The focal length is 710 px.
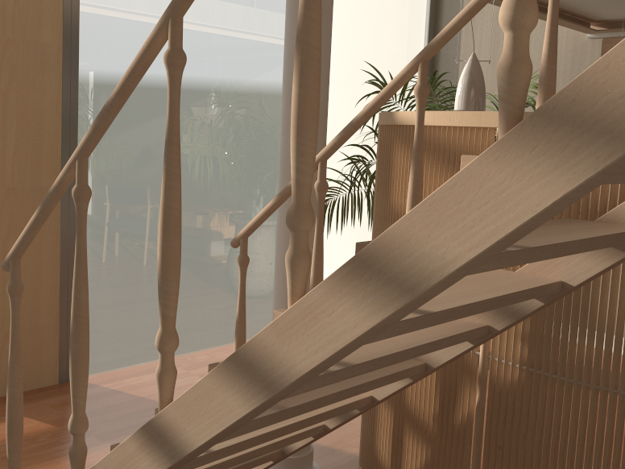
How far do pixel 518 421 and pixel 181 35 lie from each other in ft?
5.04

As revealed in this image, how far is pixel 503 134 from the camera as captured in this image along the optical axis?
1.01 m

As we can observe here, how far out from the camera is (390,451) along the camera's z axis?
2.75m

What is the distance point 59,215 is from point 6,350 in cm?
80

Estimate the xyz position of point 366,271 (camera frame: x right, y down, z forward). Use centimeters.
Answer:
(9, 6, 119)

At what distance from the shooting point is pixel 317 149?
303 centimetres

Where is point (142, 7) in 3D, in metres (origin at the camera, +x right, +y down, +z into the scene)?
(-1.03, -1.38, 4.32)

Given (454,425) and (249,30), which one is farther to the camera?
(249,30)

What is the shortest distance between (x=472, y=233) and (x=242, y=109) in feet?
13.4

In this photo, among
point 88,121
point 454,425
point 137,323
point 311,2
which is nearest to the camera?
point 311,2

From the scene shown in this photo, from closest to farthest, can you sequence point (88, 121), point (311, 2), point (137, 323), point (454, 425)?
point (311, 2), point (454, 425), point (88, 121), point (137, 323)

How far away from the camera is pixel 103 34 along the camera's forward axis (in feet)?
13.7

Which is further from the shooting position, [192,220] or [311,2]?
[192,220]

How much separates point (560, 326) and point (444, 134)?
732 mm

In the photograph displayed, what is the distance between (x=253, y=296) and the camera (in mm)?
5291

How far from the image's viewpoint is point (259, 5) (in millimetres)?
4960

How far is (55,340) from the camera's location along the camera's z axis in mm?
4209

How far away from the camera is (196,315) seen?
4.94 meters

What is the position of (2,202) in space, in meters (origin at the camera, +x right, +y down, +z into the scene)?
(-1.68, -0.17, 3.87)

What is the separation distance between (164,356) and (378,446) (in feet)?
4.64

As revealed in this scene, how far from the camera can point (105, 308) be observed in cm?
443

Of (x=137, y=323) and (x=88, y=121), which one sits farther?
(x=137, y=323)

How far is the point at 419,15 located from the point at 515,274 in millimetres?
4738
